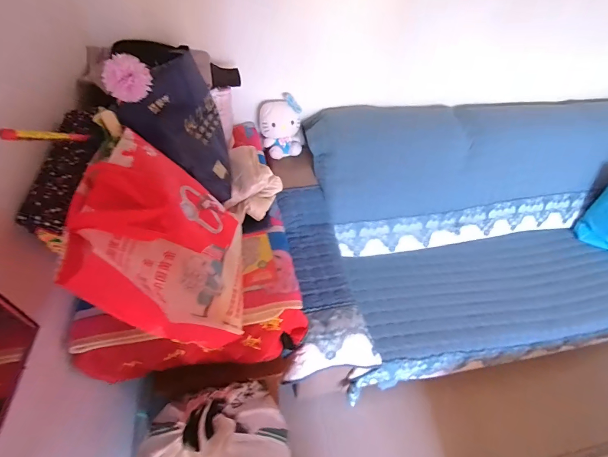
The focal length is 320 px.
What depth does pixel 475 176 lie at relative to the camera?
3.937ft

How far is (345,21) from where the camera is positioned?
132.0 cm

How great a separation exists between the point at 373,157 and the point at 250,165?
1.654ft

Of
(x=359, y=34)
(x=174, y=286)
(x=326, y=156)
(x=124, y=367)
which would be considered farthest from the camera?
(x=359, y=34)

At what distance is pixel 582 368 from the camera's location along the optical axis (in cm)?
137.6

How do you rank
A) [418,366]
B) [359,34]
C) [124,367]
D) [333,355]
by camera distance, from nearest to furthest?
[124,367]
[333,355]
[418,366]
[359,34]

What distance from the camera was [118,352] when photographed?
27.64 inches

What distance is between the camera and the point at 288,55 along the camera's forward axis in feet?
4.371

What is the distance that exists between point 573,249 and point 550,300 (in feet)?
1.075

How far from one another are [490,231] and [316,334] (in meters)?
0.901

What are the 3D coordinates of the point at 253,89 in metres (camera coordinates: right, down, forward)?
(-0.214, -0.592, 1.347)

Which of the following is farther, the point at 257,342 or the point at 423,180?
the point at 423,180

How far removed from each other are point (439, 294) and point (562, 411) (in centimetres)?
90.9

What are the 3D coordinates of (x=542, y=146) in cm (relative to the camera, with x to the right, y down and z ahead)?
(89.0, -30.7, 117.8)

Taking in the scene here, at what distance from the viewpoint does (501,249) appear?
1.290 metres

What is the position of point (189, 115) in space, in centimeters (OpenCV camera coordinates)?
(-27.2, -26.7, 74.7)

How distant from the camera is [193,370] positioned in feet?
3.338

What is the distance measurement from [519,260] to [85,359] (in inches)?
56.59

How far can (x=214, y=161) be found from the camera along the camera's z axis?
78.4 centimetres

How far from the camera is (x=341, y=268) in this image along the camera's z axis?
1050mm

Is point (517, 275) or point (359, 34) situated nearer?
point (517, 275)

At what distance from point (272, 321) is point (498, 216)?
105.6 cm

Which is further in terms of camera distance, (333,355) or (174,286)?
(333,355)
